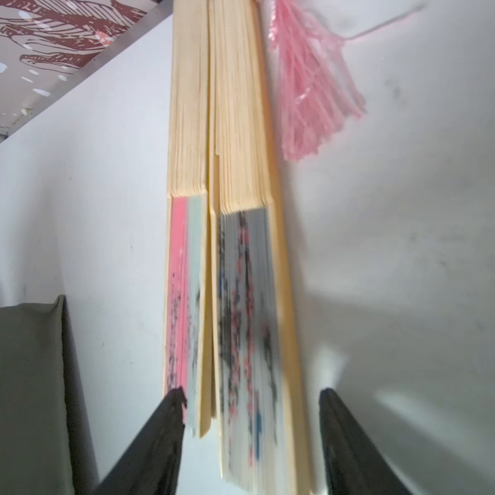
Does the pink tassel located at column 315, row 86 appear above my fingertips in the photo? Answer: yes
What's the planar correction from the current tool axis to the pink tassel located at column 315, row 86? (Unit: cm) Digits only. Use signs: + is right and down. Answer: (2.3, -9.1)
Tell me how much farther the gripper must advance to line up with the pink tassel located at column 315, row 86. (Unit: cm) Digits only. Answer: 5.5
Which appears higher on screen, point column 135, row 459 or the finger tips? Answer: the finger tips
